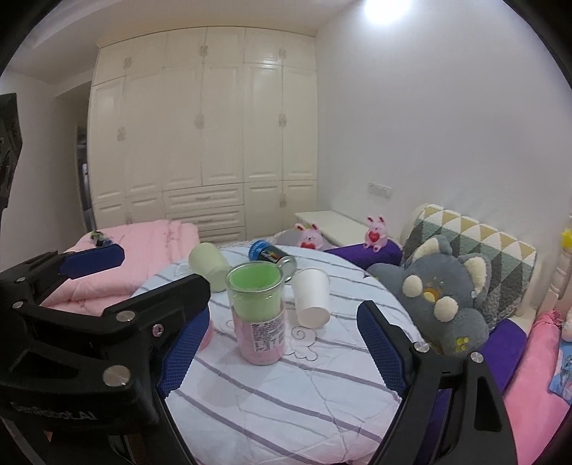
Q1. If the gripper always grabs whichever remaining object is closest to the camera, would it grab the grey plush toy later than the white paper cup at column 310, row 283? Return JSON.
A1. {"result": "yes"}

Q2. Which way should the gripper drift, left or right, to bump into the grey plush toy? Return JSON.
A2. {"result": "right"}

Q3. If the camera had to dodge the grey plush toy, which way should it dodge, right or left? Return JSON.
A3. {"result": "left"}

